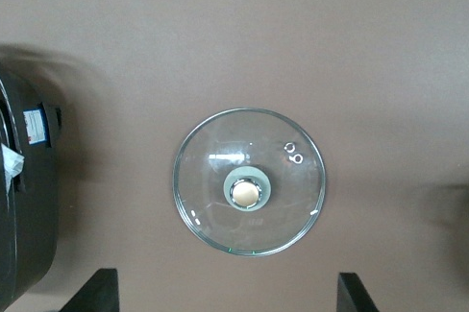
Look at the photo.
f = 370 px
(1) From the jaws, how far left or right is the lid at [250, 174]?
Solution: 0.7 cm right.
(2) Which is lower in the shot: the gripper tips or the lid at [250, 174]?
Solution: The gripper tips.
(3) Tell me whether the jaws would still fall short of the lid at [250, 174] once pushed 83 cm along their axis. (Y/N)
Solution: N.
